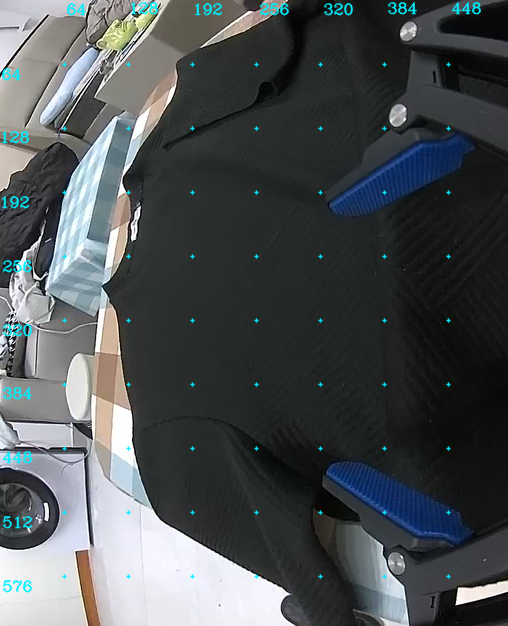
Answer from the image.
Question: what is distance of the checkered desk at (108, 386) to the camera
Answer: about 0.481 m

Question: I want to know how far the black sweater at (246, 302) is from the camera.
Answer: about 0.289 m

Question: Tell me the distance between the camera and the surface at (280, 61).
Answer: about 0.309 m

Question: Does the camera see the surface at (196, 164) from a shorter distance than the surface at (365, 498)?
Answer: nope

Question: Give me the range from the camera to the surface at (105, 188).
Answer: about 1.088 m

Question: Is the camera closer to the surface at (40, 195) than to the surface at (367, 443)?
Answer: nope

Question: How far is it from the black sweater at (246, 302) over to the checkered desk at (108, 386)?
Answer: about 0.315 m

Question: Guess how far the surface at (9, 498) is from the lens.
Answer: about 1.438 m

